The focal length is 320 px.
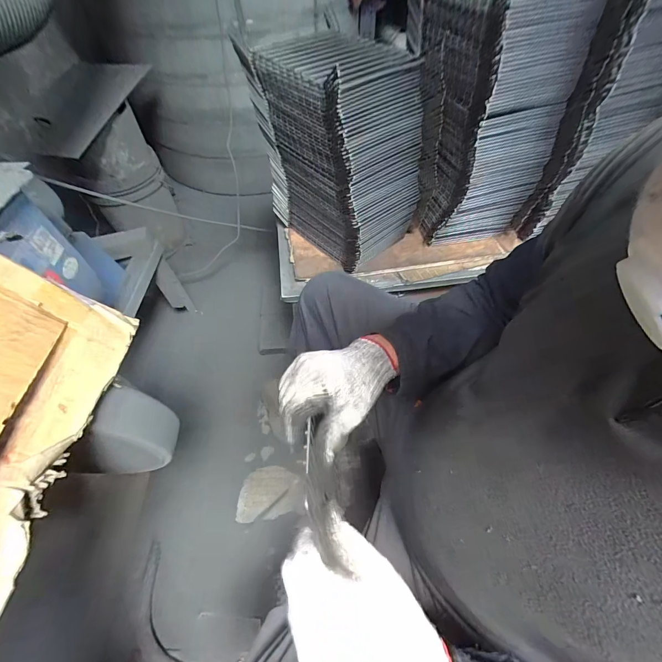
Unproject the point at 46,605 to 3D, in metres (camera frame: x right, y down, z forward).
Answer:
(-0.534, 0.514, 0.609)

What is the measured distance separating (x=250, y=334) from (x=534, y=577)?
4.014 ft

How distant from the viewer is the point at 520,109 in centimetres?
58.1

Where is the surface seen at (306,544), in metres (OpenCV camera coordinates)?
(-0.020, 0.169, 0.257)

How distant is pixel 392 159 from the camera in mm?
600

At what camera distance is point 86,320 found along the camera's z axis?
0.332m

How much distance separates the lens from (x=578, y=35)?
20.91 inches

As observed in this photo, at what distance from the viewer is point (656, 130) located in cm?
24.8

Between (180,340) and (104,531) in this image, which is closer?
(104,531)

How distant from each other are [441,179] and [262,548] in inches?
39.63

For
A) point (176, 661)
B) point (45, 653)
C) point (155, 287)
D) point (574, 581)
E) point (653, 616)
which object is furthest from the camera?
point (155, 287)

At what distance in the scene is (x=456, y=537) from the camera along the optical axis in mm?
289

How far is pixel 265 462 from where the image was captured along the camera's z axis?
3.138 feet

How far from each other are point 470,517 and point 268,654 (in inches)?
13.87

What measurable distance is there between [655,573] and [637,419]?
78 mm

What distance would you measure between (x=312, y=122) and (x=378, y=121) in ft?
0.366

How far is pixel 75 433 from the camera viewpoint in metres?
0.289

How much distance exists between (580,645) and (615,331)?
19.1cm

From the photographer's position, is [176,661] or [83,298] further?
[176,661]

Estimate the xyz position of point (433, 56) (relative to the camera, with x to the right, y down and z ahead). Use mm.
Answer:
(172, -459, 543)

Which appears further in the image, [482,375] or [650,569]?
[482,375]

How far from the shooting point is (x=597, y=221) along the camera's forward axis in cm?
26.9

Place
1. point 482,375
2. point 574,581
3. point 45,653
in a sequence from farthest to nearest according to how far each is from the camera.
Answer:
point 45,653
point 482,375
point 574,581
